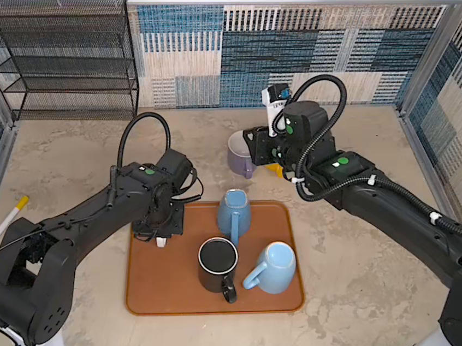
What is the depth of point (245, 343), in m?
0.834
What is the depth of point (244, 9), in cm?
102.7
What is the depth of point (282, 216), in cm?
99.5
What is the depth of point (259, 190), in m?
1.055
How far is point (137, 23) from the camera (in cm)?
105.2
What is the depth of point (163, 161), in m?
0.748
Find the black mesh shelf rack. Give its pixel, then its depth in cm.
(14, 36), 106.7 cm
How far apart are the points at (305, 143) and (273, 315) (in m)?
0.408
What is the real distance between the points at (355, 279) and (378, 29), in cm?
63.3
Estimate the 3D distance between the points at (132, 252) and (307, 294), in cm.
39.3
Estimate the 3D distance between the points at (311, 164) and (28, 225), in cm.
41.8
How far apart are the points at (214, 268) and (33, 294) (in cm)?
41.4
